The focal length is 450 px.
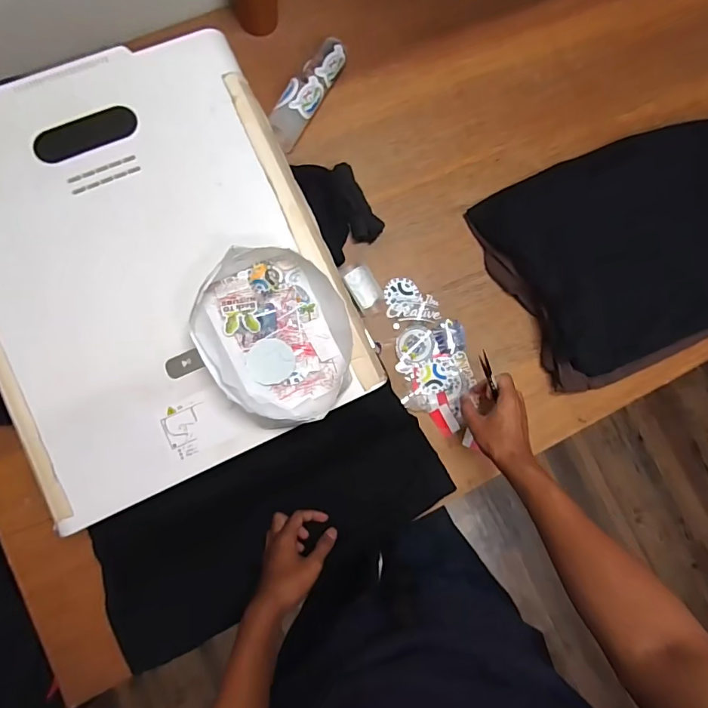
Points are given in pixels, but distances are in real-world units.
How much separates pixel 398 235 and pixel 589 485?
4.019 feet

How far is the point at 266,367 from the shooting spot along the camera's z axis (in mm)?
525

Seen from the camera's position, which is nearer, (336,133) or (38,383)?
(38,383)

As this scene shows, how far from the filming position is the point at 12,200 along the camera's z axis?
0.53m

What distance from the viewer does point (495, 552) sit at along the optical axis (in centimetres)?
146.3

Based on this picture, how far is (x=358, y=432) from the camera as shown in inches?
27.78

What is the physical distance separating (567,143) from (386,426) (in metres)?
0.57

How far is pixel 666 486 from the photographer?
1.54 metres

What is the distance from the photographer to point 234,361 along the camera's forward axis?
1.705 ft

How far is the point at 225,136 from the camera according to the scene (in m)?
0.56

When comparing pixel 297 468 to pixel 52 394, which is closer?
pixel 52 394

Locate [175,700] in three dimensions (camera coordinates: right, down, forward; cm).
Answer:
(-51.3, 99.4, 130.7)

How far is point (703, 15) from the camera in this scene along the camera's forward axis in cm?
84.9

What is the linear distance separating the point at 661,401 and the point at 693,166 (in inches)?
42.37

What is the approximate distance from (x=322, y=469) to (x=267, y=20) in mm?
741

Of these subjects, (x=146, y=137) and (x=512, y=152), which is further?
(x=512, y=152)

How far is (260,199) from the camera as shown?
0.56 metres

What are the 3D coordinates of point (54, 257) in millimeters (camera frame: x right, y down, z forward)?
(-351, -114, 534)

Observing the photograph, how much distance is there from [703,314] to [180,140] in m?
0.84

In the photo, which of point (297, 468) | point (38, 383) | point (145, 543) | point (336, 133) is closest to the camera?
point (38, 383)

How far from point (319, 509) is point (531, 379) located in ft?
1.27

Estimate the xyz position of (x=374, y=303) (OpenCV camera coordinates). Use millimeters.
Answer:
(32, -81, 721)

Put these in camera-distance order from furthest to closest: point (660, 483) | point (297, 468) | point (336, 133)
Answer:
point (660, 483) > point (336, 133) > point (297, 468)
